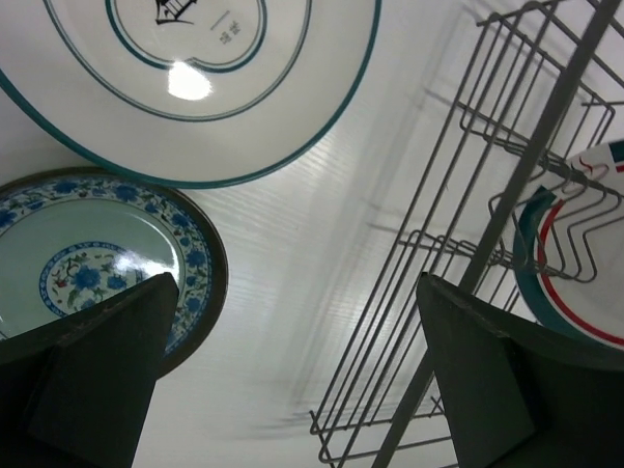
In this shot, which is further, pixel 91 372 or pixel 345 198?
pixel 345 198

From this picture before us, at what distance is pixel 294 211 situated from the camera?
0.934ft

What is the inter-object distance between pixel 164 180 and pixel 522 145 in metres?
0.313

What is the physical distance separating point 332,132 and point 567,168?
24.1cm

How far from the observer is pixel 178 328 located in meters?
0.273

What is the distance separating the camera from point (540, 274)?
0.384 metres

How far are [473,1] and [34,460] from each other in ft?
1.100

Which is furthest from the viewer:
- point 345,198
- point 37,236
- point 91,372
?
point 345,198

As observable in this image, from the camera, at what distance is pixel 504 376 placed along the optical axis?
0.082 meters

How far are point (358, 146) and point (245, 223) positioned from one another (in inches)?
3.78

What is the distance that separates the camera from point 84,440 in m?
0.089

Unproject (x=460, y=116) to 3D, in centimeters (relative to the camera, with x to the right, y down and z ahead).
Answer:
(11.8, -9.3, 32.0)

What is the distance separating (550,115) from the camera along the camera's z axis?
21.4 centimetres

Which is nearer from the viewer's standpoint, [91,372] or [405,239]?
[91,372]

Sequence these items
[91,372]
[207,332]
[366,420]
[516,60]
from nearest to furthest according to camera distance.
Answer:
1. [91,372]
2. [207,332]
3. [516,60]
4. [366,420]

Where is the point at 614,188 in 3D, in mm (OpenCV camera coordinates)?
(264, -40, 351)

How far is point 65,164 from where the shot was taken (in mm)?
208

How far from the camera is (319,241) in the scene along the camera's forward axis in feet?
1.001

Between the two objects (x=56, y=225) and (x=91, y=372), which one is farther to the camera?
(x=56, y=225)

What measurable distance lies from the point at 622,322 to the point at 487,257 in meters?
0.206

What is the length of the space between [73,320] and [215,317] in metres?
0.179

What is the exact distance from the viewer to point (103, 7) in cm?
18.9

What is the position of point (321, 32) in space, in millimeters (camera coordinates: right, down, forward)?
(6, -121, 242)
